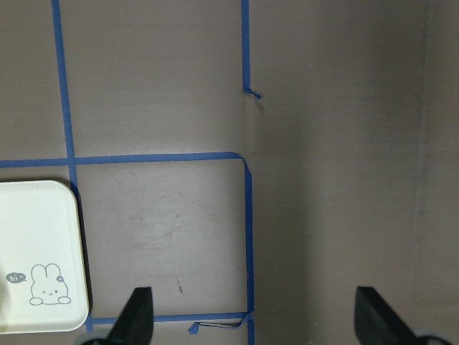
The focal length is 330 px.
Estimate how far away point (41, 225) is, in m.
0.464
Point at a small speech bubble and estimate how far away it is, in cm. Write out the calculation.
Position in the image: (16, 276)
Edges: (6, 278), (26, 278)
Apparent size = 26 - 6 = 20 px
Physical size ≈ 2.8 cm
Distance from the camera = focal length · physical size / apparent size = 330 · 2.8 / 20 = 46.2 cm
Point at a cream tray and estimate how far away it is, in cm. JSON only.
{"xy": [44, 238], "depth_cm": 46.7}
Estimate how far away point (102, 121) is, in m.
0.444
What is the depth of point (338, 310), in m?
0.498
